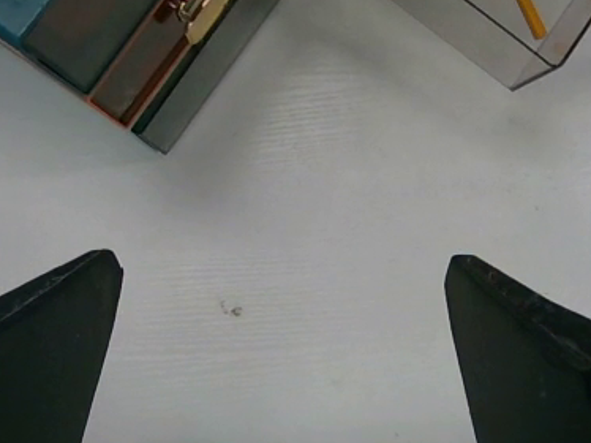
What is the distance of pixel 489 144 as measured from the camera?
0.456 m

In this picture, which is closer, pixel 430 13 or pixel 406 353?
pixel 430 13

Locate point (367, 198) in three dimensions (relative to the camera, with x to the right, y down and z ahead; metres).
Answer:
(0.053, -0.017, 0.455)

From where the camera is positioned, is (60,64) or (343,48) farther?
(343,48)

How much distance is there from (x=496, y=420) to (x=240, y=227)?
0.351 m

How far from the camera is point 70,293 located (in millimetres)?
122

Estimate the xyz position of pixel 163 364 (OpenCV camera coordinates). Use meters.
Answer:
(-0.094, 0.102, 0.448)

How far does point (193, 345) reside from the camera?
44.9 cm

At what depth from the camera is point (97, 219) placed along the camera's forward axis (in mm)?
459

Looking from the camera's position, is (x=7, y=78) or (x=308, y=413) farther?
(x=7, y=78)

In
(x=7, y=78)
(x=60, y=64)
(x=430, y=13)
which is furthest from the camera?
(x=7, y=78)

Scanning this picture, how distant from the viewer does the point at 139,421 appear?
0.445 metres

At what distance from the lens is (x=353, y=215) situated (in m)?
0.454

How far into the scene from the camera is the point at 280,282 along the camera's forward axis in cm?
45.1

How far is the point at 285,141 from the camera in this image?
460 millimetres

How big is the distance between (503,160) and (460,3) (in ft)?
0.505

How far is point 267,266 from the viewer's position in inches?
17.82

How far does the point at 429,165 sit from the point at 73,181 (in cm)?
26.5

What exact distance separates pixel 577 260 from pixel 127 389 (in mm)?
339

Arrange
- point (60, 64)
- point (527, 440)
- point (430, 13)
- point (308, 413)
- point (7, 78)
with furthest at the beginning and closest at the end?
point (7, 78), point (308, 413), point (430, 13), point (60, 64), point (527, 440)

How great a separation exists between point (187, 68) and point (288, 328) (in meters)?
0.194

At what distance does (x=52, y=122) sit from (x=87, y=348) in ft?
1.233

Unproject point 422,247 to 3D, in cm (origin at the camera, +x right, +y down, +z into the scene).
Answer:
(9.3, 1.9, 45.1)
